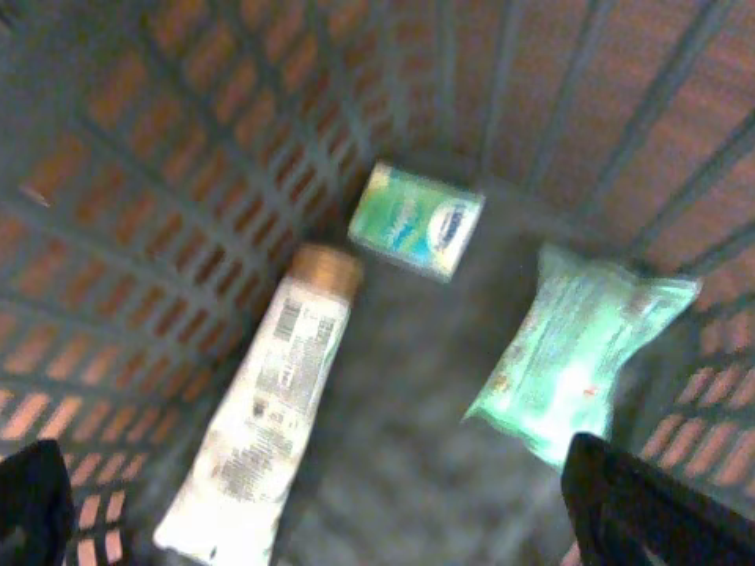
Prompt: Find: distance between gripper tips and the mint-green pouch at [603, 312]. (in m) Tell me briefly.
Response: 0.250 meters away.

